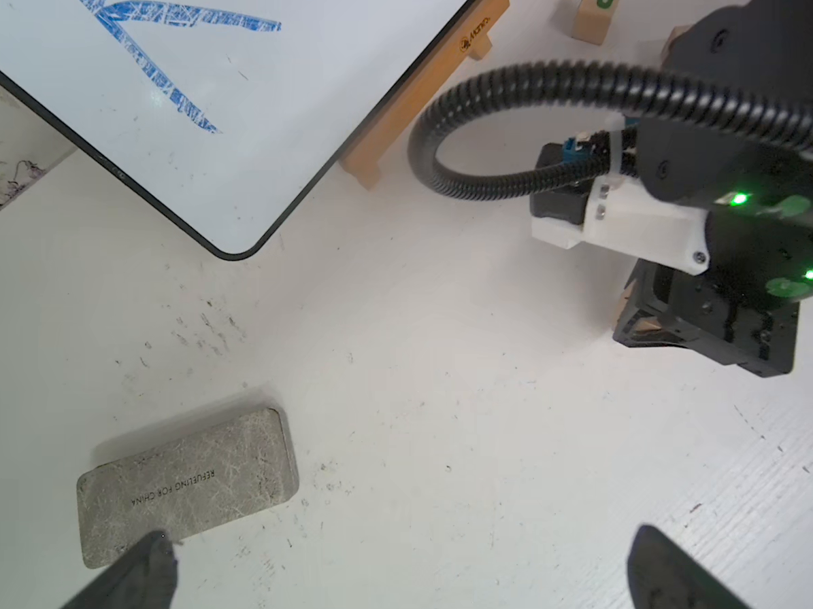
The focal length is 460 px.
**Question:** What is the depth gap between the gripper fingertips and the grey card seen at [185, 486], along the approach direction only?
[a] 36 cm
[b] 4 cm
[c] 9 cm
[d] 18 cm
**Answer:** [d] 18 cm

**Question:** What's the lateral misalignment of the grey card seen at [185, 486] relative to the jaws?
[a] 16 cm right
[b] 16 cm left
**Answer:** [b] 16 cm left

